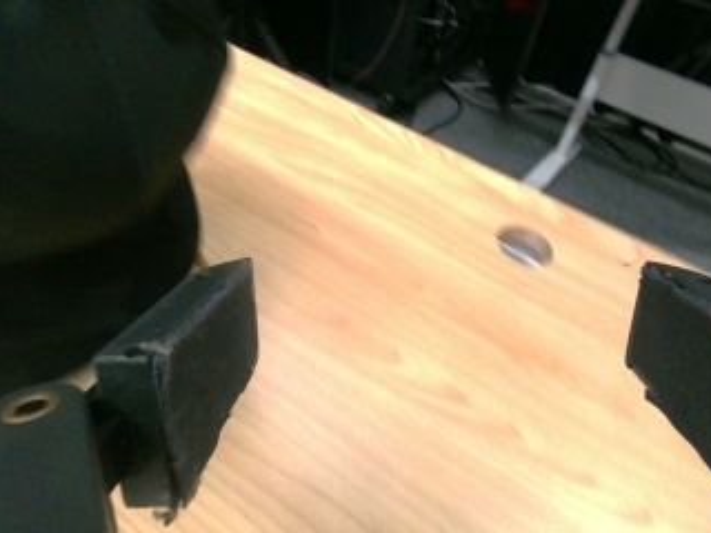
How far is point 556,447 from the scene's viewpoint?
27.9 centimetres

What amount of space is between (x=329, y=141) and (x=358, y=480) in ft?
1.081

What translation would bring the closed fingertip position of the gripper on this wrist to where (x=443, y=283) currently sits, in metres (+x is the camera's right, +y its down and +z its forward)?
(0.049, 0.006, 0.252)

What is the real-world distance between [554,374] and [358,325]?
0.446 feet

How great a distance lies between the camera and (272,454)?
0.264 meters

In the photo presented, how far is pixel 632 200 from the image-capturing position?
5.136ft

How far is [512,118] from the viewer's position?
6.138ft

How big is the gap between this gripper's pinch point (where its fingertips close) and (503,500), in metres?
0.198

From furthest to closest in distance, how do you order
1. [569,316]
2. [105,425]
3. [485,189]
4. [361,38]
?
[361,38]
[485,189]
[569,316]
[105,425]

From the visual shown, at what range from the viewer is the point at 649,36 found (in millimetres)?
1488

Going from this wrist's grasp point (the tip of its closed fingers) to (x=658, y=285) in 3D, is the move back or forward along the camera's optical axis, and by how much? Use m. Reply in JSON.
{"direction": "back", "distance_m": 0.030}

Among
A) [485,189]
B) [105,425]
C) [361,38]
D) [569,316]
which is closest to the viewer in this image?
[105,425]

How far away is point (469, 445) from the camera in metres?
0.276

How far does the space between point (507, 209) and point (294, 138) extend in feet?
0.712

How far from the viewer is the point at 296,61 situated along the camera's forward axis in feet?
5.375

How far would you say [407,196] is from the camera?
0.434 metres

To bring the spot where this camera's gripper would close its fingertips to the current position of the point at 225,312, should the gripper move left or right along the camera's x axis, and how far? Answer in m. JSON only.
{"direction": "left", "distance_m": 0.039}

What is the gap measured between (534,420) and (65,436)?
0.935 feet

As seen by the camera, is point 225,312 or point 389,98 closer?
point 225,312

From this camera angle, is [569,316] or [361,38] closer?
[569,316]

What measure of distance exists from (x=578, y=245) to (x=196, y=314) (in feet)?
1.333

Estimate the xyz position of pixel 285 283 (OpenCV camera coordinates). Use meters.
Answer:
(-0.049, 0.012, 0.349)

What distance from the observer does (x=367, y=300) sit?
1.131ft

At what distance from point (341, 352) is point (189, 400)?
24.4 centimetres

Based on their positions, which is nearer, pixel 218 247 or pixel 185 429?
pixel 185 429

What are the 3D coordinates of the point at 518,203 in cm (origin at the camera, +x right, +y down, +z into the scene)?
(15.6, -6.0, 44.8)

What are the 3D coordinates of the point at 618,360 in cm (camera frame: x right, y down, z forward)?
(18.7, 6.7, 32.8)
